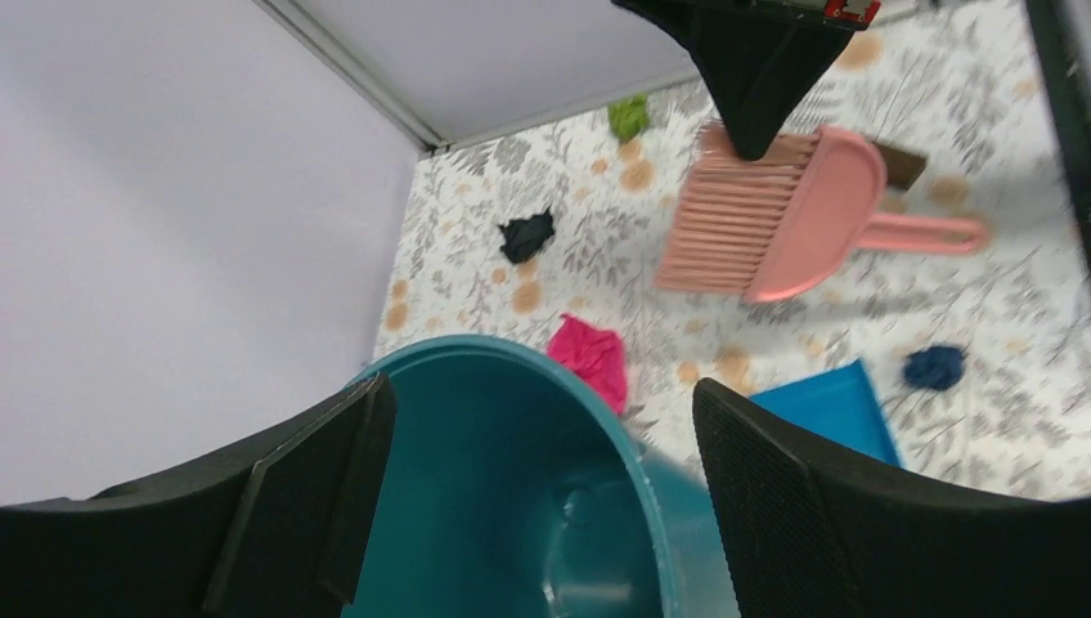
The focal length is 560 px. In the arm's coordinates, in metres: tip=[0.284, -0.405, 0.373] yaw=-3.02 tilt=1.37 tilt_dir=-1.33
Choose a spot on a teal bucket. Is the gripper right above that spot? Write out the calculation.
Teal bucket: at (543, 522)
Going straight down, the gripper lands at: (777, 518)
Gap right in the picture: about -0.197 m
Gap up in the picture: about 0.007 m
Picture right, in the arm's axes = (cos(yaw), sin(yaw)) = (cos(-3.02), sin(-3.02)) = (-0.993, -0.121)
Picture up, in the arm's axes = (-sin(yaw), cos(yaw)) = (0.121, -0.993)
Move = gap right * picture right + gap up * picture up = -0.197 * (-0.993, -0.121) + 0.007 * (0.121, -0.993) = (0.196, 0.017) m
Target = tip + move = (0.284, -0.405) + (0.196, 0.017) = (0.480, -0.388) m
Distance to move = sqrt(0.196^2 + 0.017^2) = 0.197 m
Lined up (within 0.02 m)? 0.197 >= 0.02, so no
